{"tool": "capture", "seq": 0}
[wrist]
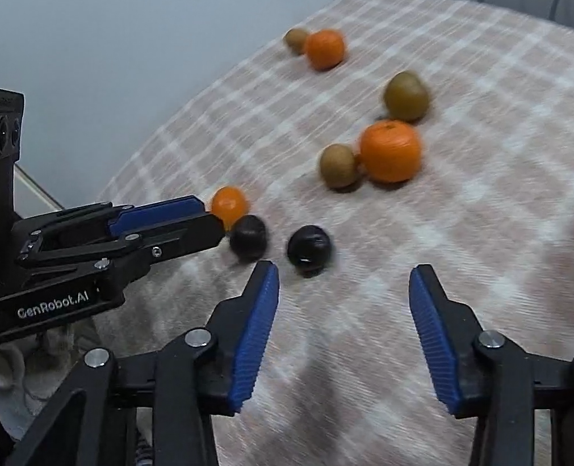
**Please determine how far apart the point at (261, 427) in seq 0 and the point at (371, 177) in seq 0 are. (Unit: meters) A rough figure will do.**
0.15 m

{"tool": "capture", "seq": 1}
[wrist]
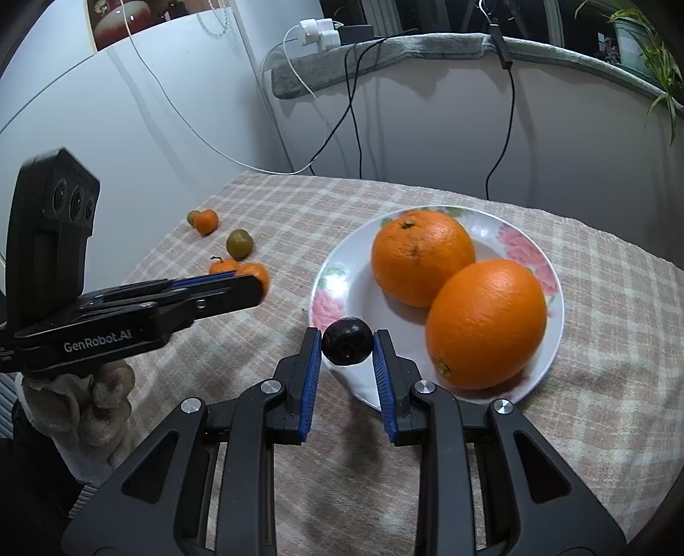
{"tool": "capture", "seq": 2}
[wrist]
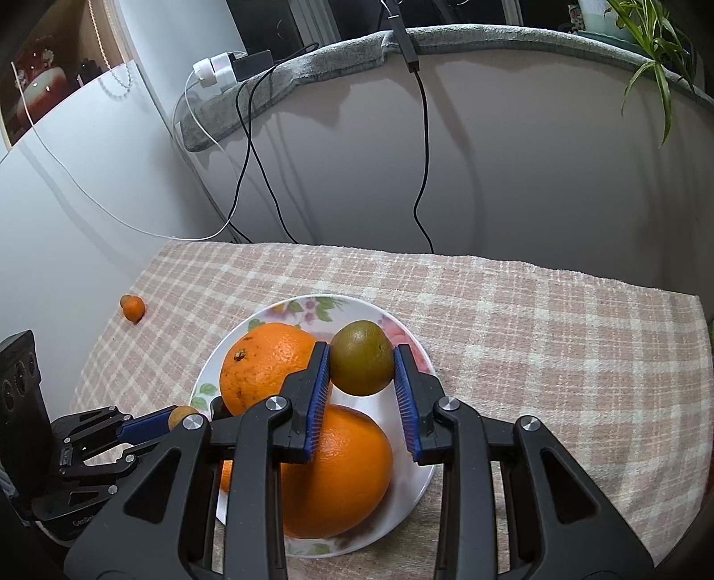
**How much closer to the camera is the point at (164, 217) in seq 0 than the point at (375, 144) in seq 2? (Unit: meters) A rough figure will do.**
0.13 m

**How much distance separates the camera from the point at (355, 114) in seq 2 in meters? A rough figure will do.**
0.30 m

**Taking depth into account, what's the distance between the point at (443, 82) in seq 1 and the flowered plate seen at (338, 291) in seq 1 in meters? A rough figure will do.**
0.35 m

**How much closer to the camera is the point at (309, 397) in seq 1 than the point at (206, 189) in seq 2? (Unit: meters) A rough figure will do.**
0.44 m

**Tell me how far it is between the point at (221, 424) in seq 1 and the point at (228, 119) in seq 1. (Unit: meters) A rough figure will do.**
0.55 m

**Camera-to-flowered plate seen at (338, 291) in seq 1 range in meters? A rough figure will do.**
0.19 m

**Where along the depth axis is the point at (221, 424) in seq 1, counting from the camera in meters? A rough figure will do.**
0.06 m

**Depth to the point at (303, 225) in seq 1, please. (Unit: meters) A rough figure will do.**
0.30 m

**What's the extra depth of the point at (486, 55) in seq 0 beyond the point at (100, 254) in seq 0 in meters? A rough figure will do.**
0.07 m

